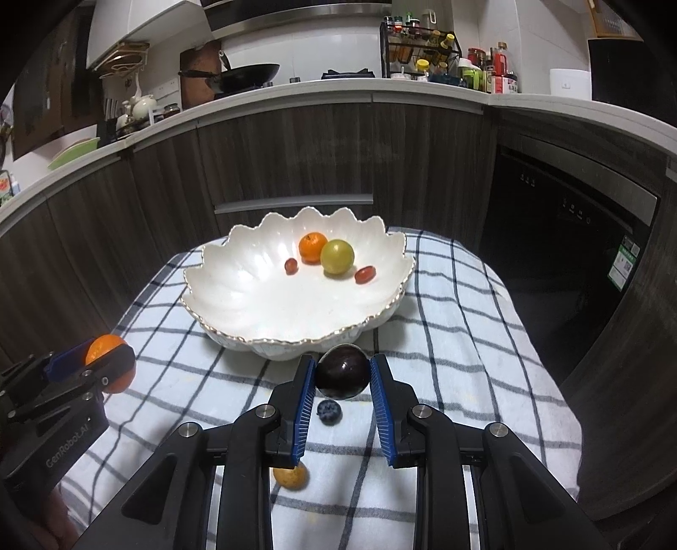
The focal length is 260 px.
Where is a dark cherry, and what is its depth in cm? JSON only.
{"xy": [342, 373], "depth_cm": 10.7}
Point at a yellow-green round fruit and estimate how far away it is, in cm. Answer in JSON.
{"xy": [337, 257], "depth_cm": 34.6}
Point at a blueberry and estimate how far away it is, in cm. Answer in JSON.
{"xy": [328, 409], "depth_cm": 20.8}
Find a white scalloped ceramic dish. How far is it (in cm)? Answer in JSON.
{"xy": [240, 295], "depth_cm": 34.6}
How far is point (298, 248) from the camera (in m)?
0.41
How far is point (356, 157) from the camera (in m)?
0.74
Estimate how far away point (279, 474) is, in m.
0.15
